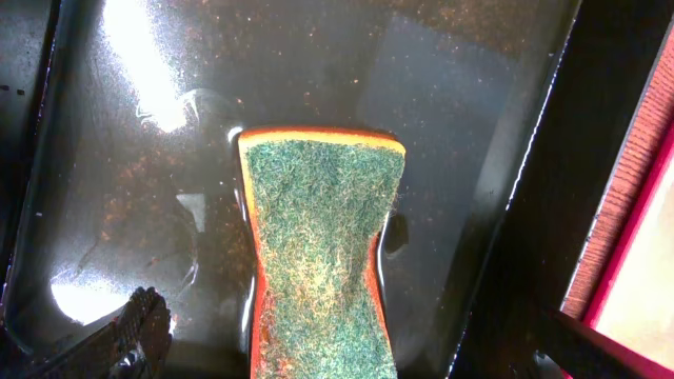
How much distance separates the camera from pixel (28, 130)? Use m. Approximately 0.114 meters
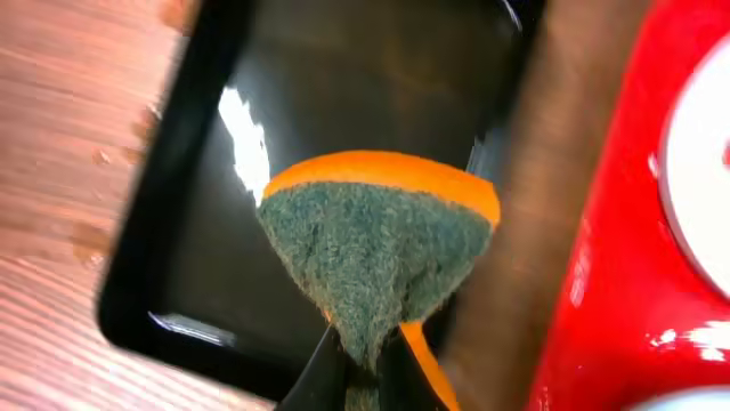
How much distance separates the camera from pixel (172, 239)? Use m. Approximately 0.238 meters
